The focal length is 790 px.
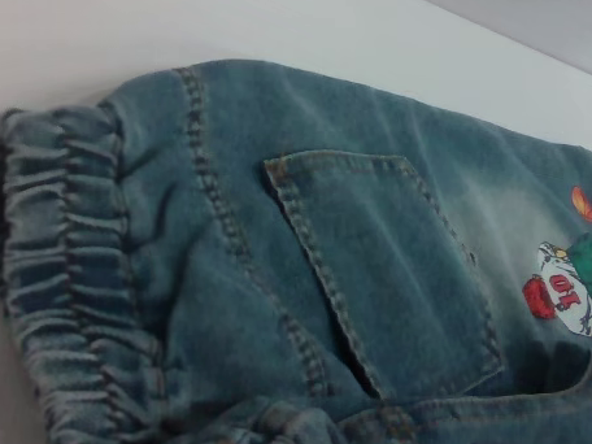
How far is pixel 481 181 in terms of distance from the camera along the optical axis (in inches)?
18.15

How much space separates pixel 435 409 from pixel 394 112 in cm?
17.6

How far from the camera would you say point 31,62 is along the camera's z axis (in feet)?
0.935

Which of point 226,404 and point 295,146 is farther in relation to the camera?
point 295,146

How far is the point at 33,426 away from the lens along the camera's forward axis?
223 mm

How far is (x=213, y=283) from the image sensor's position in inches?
10.24

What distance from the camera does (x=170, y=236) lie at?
0.867 feet

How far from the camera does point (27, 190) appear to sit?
0.727 ft

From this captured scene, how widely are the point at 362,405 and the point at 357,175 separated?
119 millimetres

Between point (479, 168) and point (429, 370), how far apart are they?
0.167 m

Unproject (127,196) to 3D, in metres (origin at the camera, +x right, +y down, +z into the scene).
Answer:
(-0.053, -0.008, 0.253)

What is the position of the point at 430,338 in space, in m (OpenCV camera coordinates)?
(0.059, 0.051, 0.349)

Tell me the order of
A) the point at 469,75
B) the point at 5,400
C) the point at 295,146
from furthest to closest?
the point at 469,75 → the point at 295,146 → the point at 5,400

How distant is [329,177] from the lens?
0.342m

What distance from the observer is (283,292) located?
299 millimetres

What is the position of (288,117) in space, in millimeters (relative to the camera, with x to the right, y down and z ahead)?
(-3, -45, 341)

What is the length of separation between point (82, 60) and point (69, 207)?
0.093 meters

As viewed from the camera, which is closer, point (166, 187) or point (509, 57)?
point (166, 187)

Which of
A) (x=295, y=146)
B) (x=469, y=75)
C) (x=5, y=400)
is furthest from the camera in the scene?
(x=469, y=75)

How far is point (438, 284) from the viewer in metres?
0.375

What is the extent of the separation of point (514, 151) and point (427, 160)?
0.362 ft

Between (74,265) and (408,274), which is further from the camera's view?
(408,274)

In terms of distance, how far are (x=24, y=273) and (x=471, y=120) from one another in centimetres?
32.8
